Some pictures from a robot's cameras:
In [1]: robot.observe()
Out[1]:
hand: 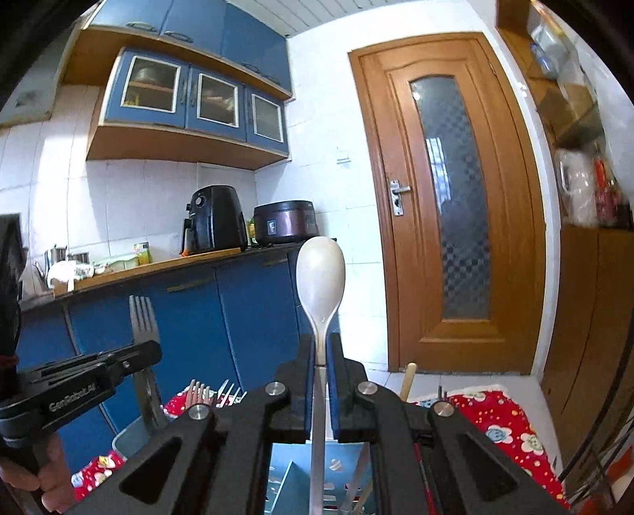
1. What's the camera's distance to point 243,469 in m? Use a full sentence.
The estimated depth of point 243,469 from the camera is 0.041 m.
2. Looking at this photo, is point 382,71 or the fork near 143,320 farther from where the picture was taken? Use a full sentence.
In terms of distance to the camera, between point 382,71 and the fork near 143,320 the larger belongs to point 382,71.
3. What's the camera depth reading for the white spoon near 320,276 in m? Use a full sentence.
The white spoon near 320,276 lies at roughly 0.135 m from the camera.
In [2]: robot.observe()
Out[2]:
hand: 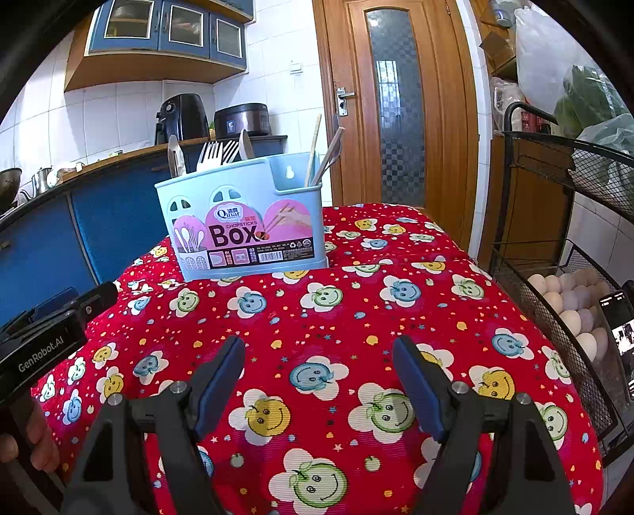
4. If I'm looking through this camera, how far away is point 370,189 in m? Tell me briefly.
The distance between the lens and point 370,189 is 1.344 m.
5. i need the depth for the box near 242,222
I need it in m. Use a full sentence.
From the viewpoint of this photo, the box near 242,222 is 0.237 m away.
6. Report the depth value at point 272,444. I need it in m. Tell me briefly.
Point 272,444 has a depth from the camera of 0.112 m.
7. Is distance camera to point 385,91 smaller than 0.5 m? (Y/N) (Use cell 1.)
N
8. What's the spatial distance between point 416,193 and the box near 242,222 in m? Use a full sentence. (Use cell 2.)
distance from point 416,193 to the box near 242,222 is roughly 1.289 m
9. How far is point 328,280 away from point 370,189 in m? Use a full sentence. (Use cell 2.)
The actual distance between point 328,280 and point 370,189 is close to 1.253 m.
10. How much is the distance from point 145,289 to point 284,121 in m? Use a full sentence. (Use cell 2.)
Point 284,121 lies at a distance from point 145,289 of about 1.371 m.
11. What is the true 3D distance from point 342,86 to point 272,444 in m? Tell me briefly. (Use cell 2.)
The straight-line distance between point 342,86 and point 272,444 is 1.499 m.
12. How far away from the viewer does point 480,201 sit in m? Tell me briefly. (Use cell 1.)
Measured from the camera, point 480,201 is 0.973 m away.
